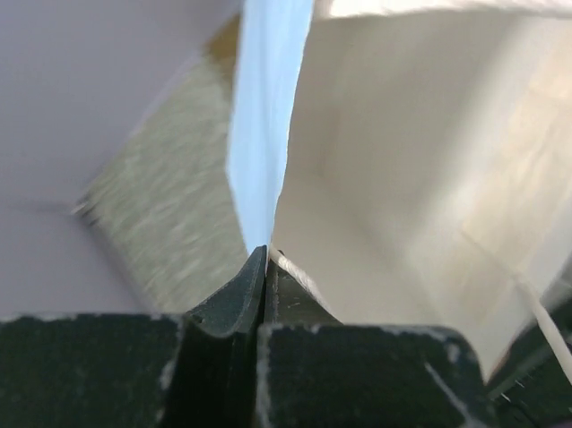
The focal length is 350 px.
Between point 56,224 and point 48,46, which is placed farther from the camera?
point 56,224

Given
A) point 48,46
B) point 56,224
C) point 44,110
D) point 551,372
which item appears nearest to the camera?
point 551,372

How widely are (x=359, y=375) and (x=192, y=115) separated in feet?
2.329

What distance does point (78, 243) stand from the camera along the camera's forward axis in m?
0.673

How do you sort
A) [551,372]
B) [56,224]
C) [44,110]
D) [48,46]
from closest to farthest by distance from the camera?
[551,372]
[48,46]
[44,110]
[56,224]

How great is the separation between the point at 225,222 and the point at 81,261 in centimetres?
28.0

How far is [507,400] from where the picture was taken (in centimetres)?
45.1

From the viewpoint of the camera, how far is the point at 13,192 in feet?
2.069

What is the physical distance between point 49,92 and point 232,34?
0.327 m

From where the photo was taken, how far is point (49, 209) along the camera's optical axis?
2.263ft

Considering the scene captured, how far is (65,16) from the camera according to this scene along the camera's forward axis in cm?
49.3

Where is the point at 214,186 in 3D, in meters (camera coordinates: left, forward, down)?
(0.130, 0.643, -0.050)

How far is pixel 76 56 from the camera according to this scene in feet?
1.774

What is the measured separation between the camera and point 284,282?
104 millimetres

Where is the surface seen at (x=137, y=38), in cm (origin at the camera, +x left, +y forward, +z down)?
(25.1, 58.8, -29.6)

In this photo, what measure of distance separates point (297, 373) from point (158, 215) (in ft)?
2.265

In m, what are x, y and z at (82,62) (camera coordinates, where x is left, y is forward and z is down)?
(0.324, 0.551, -0.241)

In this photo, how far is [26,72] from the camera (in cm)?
50.8

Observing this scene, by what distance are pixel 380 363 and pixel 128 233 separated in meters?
0.736

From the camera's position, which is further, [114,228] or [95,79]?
[114,228]

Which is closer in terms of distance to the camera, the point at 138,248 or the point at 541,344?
the point at 541,344

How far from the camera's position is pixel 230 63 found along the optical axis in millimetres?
647

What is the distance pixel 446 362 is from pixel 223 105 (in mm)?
680
